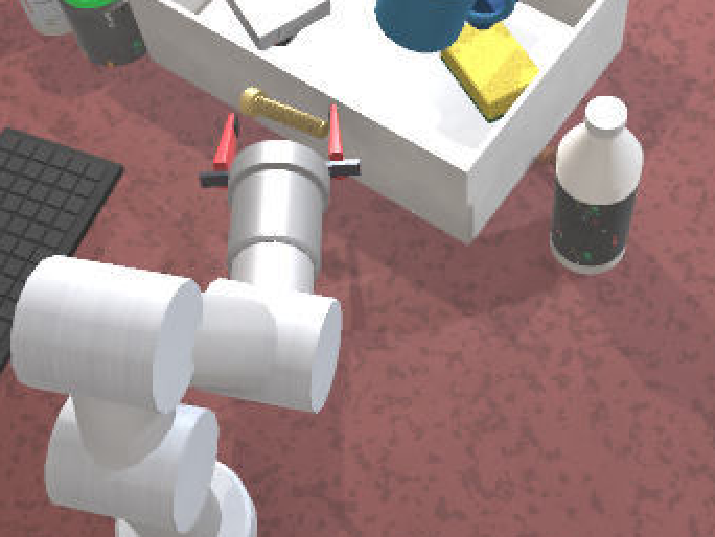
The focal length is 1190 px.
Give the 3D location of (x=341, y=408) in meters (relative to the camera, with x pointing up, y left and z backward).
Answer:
(-0.114, 0.013, -0.987)

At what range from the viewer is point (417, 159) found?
3.215 feet

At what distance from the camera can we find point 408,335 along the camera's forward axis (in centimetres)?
101.2

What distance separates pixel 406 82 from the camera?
3.716 feet

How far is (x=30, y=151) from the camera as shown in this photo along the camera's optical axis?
3.669 feet

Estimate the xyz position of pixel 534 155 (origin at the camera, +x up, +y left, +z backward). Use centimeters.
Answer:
(10.2, -16.0, -107.3)

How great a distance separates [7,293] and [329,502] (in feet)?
1.121

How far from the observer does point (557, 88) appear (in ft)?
3.371

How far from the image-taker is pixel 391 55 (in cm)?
115.0

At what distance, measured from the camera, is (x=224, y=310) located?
2.524 feet

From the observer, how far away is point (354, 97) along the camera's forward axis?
1.130 meters

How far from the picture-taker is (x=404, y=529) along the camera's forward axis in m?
0.936

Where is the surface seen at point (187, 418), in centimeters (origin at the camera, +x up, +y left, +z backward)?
(-9.6, 10.8, -76.7)
